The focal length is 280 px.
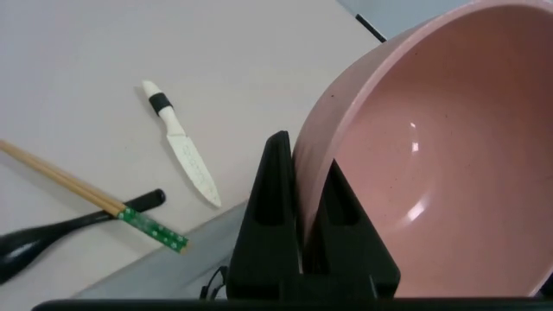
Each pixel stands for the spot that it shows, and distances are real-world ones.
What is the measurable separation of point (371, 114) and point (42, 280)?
298mm

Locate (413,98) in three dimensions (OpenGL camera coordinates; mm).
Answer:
(71, 32, -147)

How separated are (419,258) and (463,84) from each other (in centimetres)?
9.9

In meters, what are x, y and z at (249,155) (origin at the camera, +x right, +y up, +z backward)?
(-0.038, 0.005, -0.387)

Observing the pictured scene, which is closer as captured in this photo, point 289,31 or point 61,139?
point 61,139

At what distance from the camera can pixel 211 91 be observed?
0.430 meters

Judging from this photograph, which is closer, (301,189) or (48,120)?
(301,189)

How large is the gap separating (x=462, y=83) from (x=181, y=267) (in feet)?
0.944

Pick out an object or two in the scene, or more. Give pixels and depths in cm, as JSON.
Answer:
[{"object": "pink bowl", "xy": [433, 147], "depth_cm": 16.1}]

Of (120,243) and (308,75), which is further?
(308,75)

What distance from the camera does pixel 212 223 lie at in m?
0.321

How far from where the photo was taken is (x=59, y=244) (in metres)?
0.258

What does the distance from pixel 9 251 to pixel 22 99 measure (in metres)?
0.187

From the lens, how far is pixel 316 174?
0.265ft

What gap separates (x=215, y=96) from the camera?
1.401 ft

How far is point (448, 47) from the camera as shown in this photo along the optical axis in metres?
0.121

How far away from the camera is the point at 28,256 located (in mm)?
242

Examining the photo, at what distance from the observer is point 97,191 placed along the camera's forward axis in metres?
0.293
